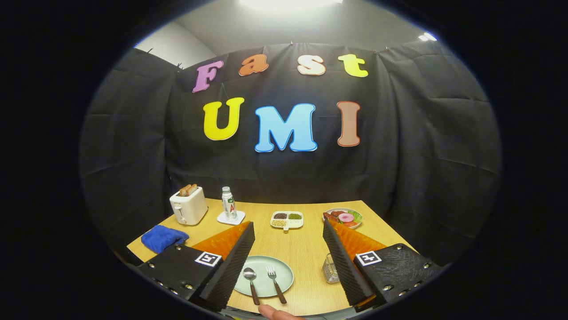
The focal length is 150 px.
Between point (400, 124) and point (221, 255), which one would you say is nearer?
point (221, 255)

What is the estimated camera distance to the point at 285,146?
862 millimetres

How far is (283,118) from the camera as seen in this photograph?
33.35 inches

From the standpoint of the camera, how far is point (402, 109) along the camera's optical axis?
70.9 cm

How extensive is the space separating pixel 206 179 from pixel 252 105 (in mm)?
673

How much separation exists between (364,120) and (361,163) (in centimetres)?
32.0

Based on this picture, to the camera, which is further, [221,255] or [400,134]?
[400,134]

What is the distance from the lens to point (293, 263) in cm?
38.6

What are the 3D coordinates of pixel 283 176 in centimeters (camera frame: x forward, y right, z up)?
(88.1, -2.5, -7.2)

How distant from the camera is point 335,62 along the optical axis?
77.3 cm

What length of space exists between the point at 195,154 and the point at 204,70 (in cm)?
89.1

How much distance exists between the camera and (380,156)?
823mm

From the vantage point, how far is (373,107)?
2.589 feet

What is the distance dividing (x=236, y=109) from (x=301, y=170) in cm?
62.8

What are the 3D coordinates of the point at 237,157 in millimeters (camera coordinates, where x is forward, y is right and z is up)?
(894, -322, 61)

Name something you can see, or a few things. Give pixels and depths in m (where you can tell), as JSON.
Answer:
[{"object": "white toaster", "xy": [189, 206], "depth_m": 0.552}, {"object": "pale green plate", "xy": [284, 269], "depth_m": 0.337}, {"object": "bottle", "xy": [228, 203], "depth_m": 0.642}, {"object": "wire cutlery holder", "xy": [329, 268]}, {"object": "blue cloth", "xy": [162, 238]}, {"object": "spoon", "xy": [250, 276]}]

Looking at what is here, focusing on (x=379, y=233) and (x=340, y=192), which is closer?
(x=379, y=233)

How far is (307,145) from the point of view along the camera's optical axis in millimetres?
850
